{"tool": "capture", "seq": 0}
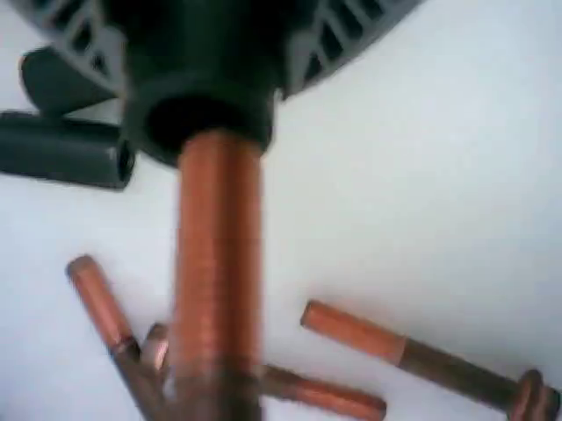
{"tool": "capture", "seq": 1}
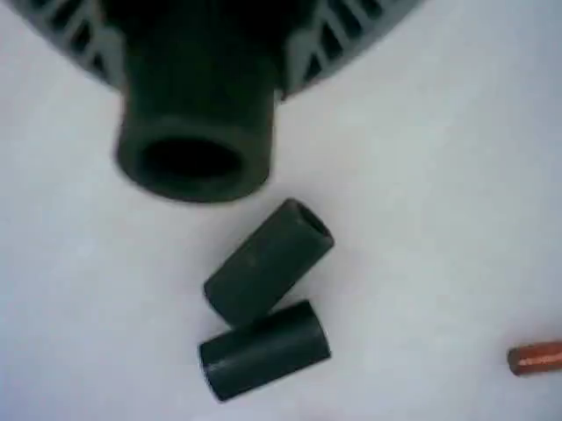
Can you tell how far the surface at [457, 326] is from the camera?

20.6 centimetres

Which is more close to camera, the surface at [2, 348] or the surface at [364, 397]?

the surface at [364, 397]

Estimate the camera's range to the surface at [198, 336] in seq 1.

22.4 centimetres

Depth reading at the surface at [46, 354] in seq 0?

18.2 centimetres

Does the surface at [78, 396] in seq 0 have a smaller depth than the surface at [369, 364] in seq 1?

yes

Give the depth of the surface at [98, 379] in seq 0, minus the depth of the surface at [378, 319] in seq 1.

-3.4 centimetres

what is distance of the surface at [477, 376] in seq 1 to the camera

19.3 centimetres

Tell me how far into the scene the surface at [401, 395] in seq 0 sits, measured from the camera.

19.8 centimetres

